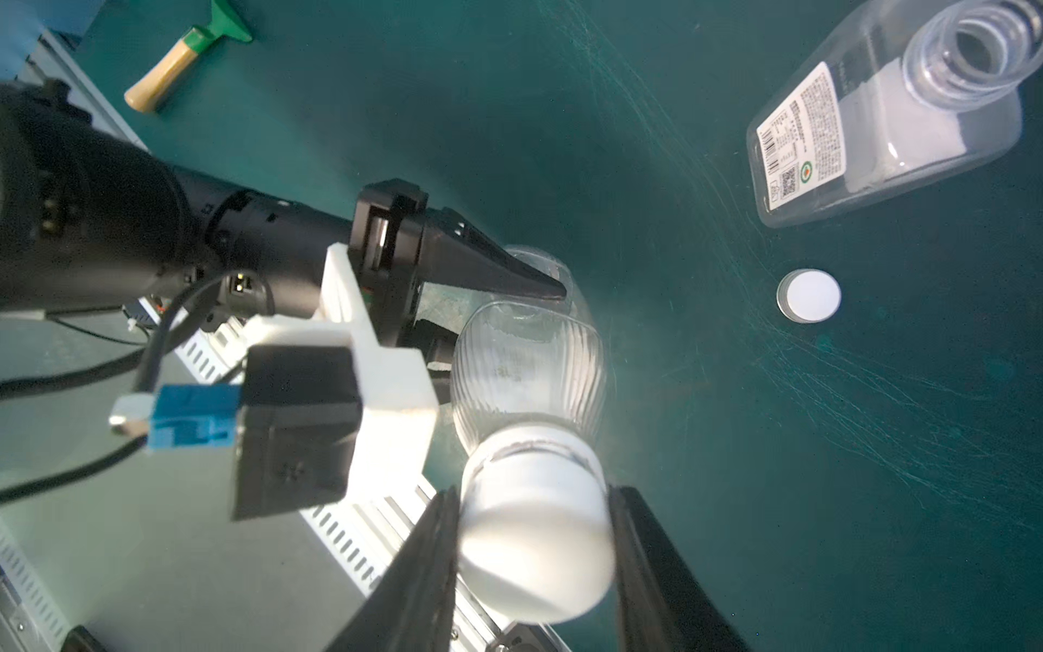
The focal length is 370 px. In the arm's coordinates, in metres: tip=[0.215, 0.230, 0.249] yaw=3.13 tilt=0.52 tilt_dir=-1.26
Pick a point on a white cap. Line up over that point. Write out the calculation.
White cap: at (536, 543)
Spot straight below the gripper: (542, 516)
Error right in the picture ≈ 0.000 m
Error up in the picture ≈ -0.001 m
Picture right, in the arm's axes = (cos(yaw), sin(yaw)) = (cos(3.13), sin(3.13)) = (-1.000, 0.012)
Picture up, in the arm's axes = (-sin(yaw), cos(yaw)) = (-0.012, -1.000)
Move = error right × picture right + error up × picture up = 0.000 × (-1.000, 0.012) + (-0.001) × (-0.012, -1.000) = (0.000, 0.001) m
New position = tip + move = (0.215, 0.230) + (0.000, 0.001) = (0.215, 0.231) m
Length of the move = √(0.000² + 0.001²) = 0.001 m
Lined up before moving (within 0.02 m)? 0.001 < 0.02, so yes
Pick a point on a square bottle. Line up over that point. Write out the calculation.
Square bottle: at (880, 129)
Spot straight below the gripper: (542, 516)
Error right in the picture ≈ 0.146 m
Error up in the picture ≈ 0.132 m
Picture right, in the arm's axes = (cos(yaw), sin(yaw)) = (cos(3.13), sin(3.13)) = (-1.000, 0.012)
Picture up, in the arm's axes = (-sin(yaw), cos(yaw)) = (-0.012, -1.000)
Move = error right × picture right + error up × picture up = 0.146 × (-1.000, 0.012) + 0.132 × (-0.012, -1.000) = (-0.148, -0.130) m
New position = tip + move = (0.215, 0.230) + (-0.148, -0.130) = (0.067, 0.100) m
Length of the move = √((-0.148)² + (-0.130)²) = 0.197 m
Lined up before moving (within 0.02 m)? 0.197 ≥ 0.02, so no
